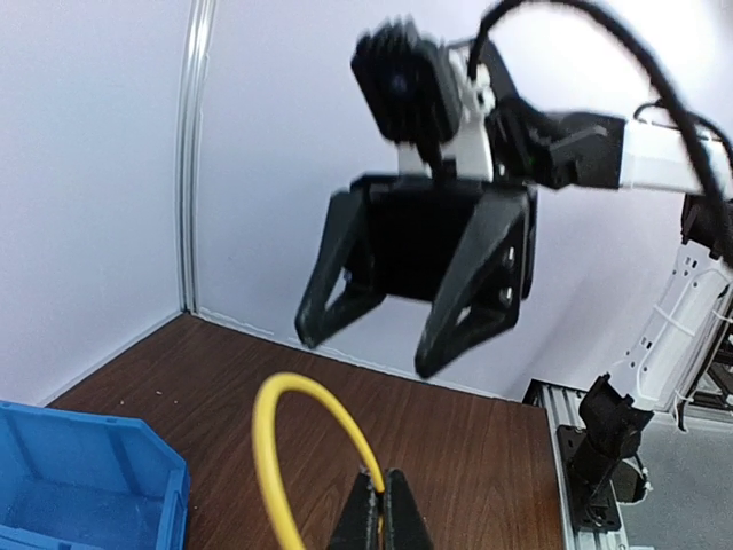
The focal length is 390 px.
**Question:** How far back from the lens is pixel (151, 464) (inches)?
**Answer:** 12.3in

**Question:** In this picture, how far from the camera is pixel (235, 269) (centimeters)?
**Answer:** 71.3cm

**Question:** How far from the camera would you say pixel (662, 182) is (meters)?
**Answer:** 0.250m

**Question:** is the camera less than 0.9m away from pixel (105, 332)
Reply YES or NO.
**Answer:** YES

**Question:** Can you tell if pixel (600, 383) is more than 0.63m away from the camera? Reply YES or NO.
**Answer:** NO

